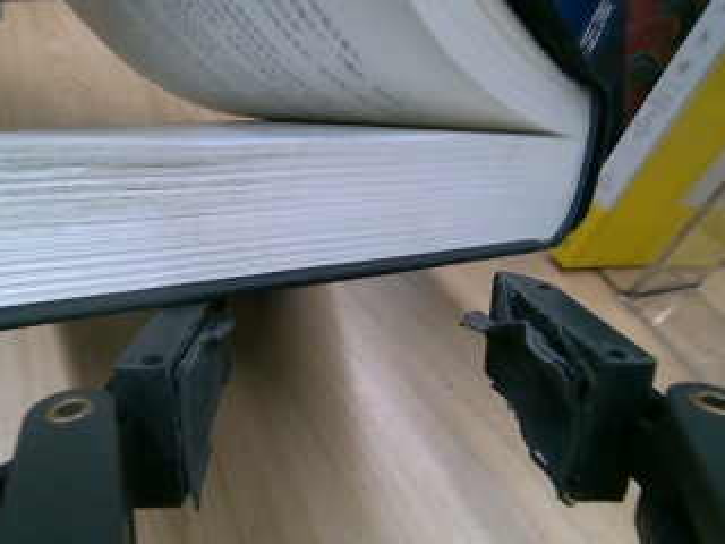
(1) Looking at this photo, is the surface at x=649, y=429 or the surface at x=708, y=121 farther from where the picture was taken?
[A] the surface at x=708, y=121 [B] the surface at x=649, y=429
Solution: A
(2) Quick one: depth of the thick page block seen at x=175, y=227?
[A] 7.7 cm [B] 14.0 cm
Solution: A
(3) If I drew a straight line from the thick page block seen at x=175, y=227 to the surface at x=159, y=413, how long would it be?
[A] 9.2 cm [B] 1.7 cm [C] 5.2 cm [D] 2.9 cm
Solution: D
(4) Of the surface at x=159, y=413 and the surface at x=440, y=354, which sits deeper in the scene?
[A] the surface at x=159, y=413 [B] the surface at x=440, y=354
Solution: B
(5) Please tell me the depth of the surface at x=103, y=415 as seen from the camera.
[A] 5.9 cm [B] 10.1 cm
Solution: A
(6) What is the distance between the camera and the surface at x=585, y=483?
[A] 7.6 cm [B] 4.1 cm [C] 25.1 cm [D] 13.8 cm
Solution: A
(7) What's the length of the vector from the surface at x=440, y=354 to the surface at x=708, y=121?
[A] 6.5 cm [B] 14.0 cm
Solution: B
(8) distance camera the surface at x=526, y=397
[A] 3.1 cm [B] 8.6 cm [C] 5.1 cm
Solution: B
